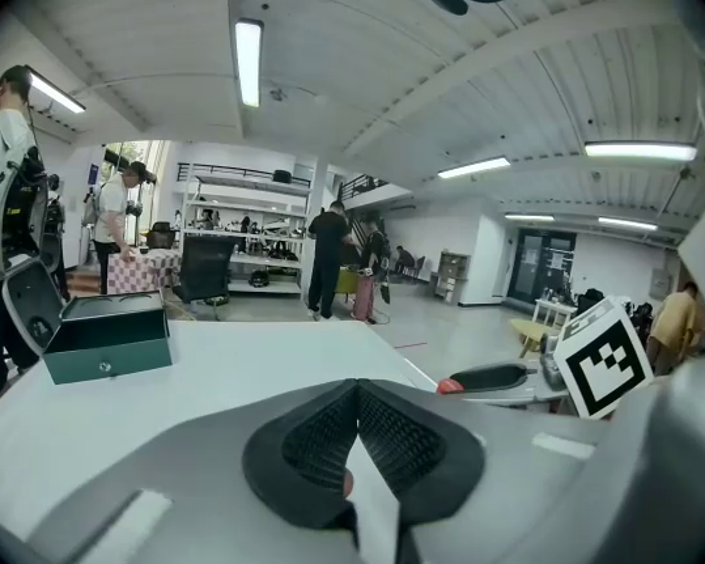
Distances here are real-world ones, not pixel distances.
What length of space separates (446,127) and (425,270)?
4.014 m

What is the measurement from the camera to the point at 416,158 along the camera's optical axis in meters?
3.342

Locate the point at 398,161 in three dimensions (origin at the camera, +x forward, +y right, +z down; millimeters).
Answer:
(3603, 908, -2451)

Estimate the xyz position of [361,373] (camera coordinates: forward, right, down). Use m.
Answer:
(0.383, 0.018, 0.189)

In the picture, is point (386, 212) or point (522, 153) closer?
point (522, 153)

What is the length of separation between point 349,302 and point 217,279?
238.2 cm

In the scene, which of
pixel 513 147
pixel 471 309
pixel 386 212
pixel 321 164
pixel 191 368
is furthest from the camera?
pixel 386 212

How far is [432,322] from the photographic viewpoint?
323.1cm

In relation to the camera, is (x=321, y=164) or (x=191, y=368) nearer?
(x=191, y=368)

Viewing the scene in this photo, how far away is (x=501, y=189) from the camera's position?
3.546m

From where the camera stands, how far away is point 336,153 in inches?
138.33

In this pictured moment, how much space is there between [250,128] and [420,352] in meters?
4.438

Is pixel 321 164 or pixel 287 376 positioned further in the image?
pixel 321 164

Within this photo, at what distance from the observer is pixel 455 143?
251.0 cm

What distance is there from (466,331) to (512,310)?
11.756 ft

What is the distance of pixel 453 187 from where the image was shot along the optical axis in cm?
415.4

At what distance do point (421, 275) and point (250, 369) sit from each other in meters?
5.918

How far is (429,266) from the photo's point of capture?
5553 millimetres

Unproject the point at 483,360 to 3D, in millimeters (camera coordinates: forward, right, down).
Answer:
(2088, 1631, 983)

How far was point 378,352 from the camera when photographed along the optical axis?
47.7 cm

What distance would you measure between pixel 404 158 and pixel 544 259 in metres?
5.364

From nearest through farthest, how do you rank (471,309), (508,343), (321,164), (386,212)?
(508,343)
(321,164)
(471,309)
(386,212)

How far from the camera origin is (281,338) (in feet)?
1.556
